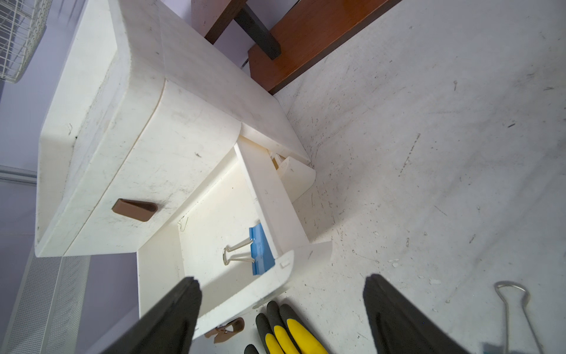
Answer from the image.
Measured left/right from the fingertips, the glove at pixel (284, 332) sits 0.2 inches right.
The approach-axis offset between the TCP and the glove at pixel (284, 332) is 3.4 inches.
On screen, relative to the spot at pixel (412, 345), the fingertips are higher.
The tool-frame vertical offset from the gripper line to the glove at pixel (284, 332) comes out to 8.2 inches down.
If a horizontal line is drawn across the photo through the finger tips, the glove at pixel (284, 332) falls below it.
